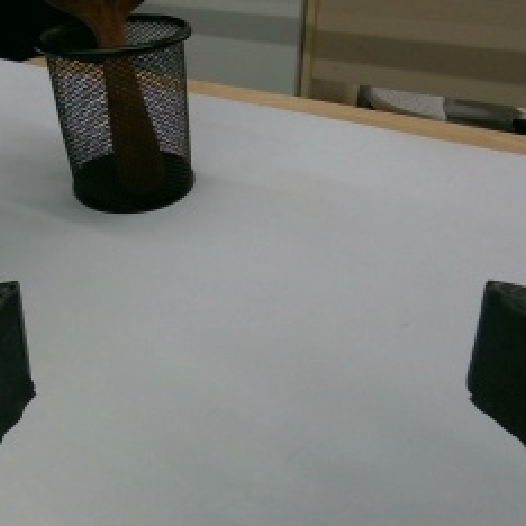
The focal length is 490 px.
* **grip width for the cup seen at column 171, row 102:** 3.1 inches
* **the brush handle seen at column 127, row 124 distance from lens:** 11.0 inches
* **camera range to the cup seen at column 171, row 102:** 11.3 inches
